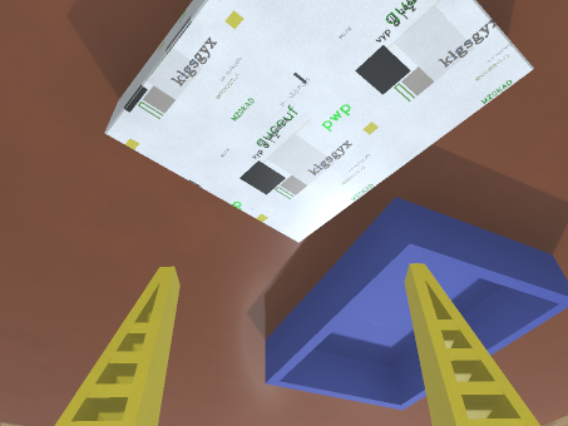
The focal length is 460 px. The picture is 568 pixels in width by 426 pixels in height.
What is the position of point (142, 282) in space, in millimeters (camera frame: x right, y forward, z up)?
(-98, 321, -47)

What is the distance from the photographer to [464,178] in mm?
259

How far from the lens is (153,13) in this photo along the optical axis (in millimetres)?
185

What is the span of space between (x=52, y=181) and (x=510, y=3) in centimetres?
24.2

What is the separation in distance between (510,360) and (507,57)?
33.1 centimetres

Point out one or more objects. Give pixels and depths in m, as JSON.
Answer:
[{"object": "tray", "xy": [384, 323], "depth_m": 0.363}, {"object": "box", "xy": [315, 59], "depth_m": 0.173}]

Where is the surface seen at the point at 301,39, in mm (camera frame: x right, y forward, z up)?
(7, 167, 65)

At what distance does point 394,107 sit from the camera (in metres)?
0.190

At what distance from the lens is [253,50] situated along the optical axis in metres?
0.170

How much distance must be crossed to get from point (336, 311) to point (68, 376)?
10.67 inches

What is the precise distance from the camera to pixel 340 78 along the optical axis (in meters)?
0.179

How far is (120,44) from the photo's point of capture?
7.68 inches

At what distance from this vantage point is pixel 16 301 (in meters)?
0.333

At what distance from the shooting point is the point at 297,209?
0.764 ft
